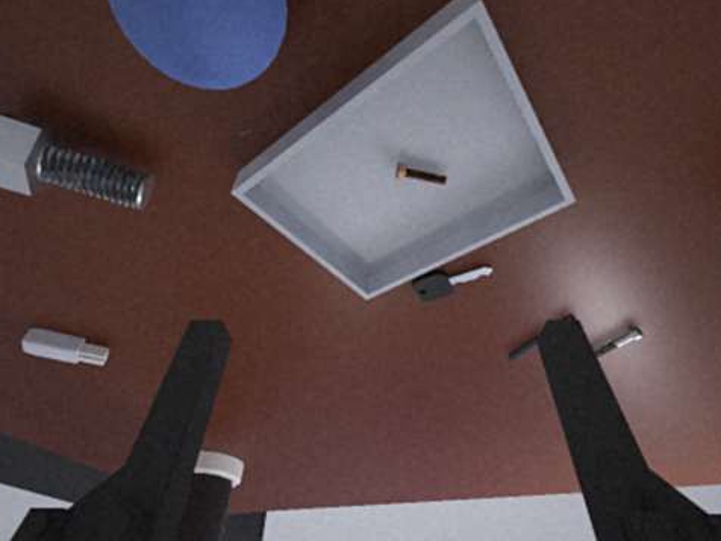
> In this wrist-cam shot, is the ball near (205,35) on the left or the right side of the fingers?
left
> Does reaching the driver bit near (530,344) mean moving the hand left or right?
right
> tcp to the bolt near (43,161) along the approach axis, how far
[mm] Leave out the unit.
65
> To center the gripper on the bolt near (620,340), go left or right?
right
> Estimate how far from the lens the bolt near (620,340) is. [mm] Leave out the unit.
260
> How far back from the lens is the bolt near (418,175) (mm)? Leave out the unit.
159
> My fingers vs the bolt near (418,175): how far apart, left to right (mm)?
right: 15
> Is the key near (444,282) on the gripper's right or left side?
right
